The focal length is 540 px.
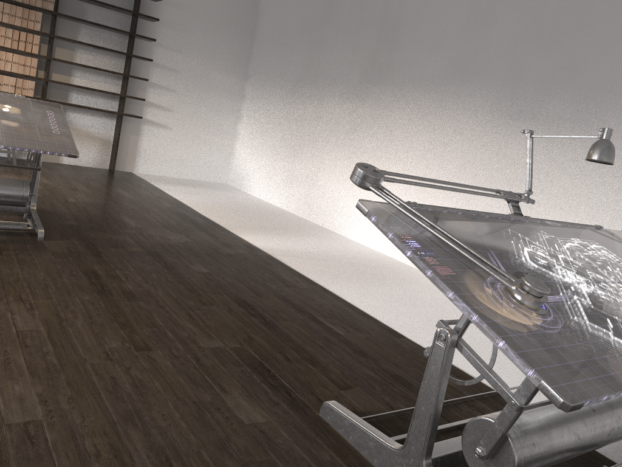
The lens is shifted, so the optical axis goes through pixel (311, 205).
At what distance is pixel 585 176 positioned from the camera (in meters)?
4.04

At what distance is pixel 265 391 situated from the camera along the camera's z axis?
2278mm

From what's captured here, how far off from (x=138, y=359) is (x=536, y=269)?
1663 millimetres

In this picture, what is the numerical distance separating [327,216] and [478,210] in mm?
2170

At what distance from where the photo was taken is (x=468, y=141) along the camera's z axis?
4935 millimetres

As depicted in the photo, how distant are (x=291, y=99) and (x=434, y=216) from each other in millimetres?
5609

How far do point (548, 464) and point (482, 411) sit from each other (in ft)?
2.65

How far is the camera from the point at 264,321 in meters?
3.07

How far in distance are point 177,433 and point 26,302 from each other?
1282mm

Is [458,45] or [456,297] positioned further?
[458,45]

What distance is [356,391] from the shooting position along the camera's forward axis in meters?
2.45

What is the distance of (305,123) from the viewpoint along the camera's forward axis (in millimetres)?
7060

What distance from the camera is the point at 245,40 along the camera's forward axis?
27.4 ft

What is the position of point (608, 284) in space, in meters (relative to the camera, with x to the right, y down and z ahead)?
(1.16, 0.31, 2.10)

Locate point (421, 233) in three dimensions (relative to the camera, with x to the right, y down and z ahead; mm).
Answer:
(374, 96, 1816)

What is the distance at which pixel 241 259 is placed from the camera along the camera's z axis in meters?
4.30

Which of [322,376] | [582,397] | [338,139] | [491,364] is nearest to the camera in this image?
[582,397]

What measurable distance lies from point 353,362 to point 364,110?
388 cm

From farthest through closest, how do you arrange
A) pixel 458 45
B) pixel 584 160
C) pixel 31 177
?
pixel 458 45 > pixel 584 160 > pixel 31 177

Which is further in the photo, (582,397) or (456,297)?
(456,297)

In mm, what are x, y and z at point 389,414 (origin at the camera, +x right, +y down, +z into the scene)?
(330, 884, 2277)

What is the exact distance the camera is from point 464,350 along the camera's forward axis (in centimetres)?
169
